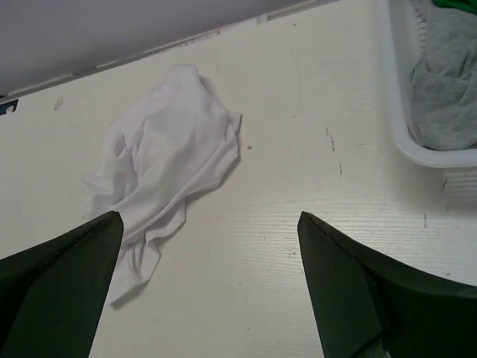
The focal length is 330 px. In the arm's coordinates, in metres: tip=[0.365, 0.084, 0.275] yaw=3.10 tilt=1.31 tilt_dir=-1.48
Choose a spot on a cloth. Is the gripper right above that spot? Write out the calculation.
Cloth: pixel (170, 149)
Going straight down, the gripper lands at: (320, 278)
Gap right in the image ≈ -0.171 m
Gap up in the image ≈ 0.169 m
Image right, in the arm's axes = (cos(yaw), sin(yaw)) = (cos(3.10), sin(3.10)) = (-0.999, 0.042)
Image up, in the arm's axes = (-sin(yaw), cos(yaw)) = (-0.042, -0.999)
Move = gap right · image right + gap up · image up = -0.171 · (-0.999, 0.042) + 0.169 · (-0.042, -0.999) = (0.164, -0.176) m
Goal = tip + move = (0.365, 0.084) + (0.164, -0.176) = (0.529, -0.092) m
Distance to move = √(0.164² + (-0.176)²) = 0.241 m
Lined up (within 0.02 m)? 0.241 ≥ 0.02, so no
